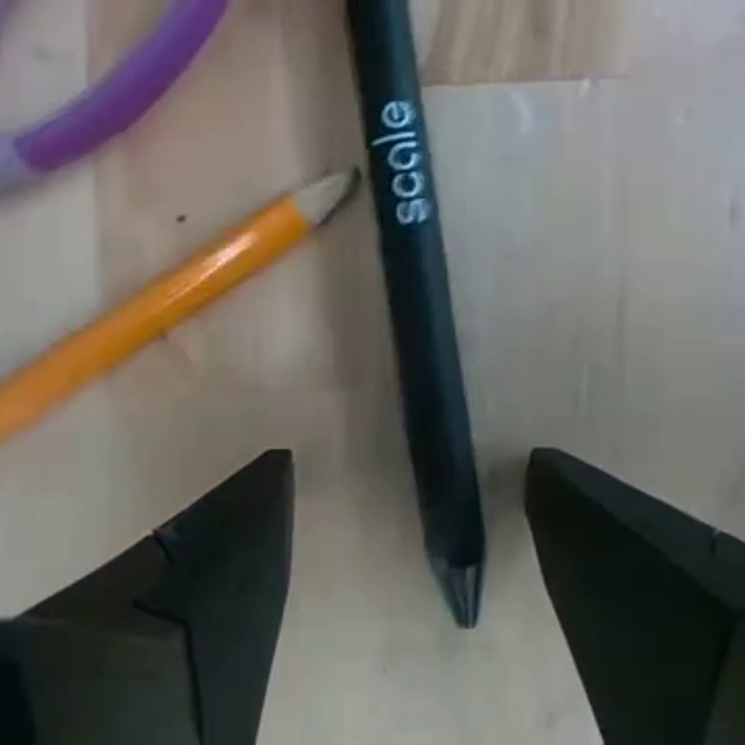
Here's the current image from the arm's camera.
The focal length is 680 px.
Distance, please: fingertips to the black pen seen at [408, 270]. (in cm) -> roughly 4 cm
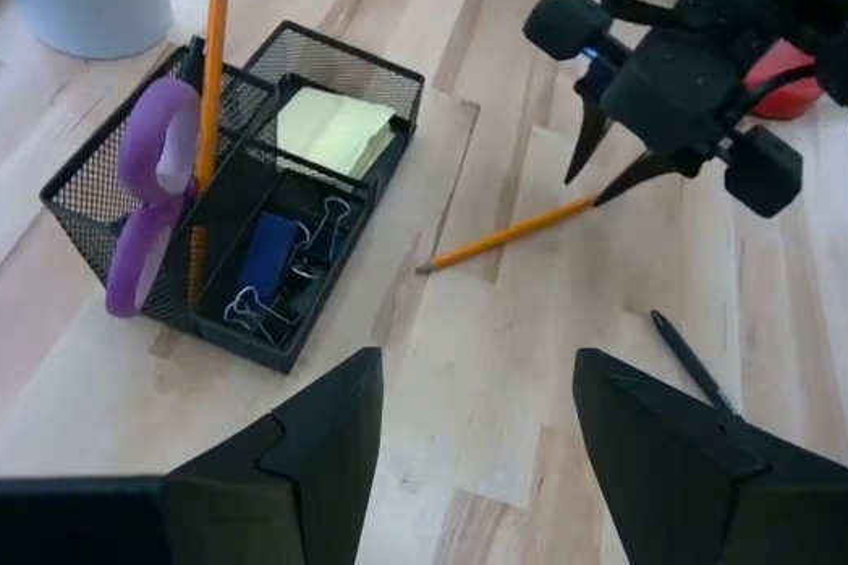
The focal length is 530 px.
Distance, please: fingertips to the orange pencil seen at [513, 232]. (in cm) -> roughly 26 cm
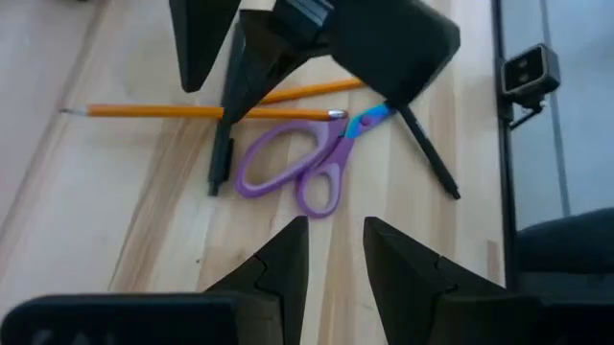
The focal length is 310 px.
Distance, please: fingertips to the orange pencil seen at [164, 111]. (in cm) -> roughly 14 cm
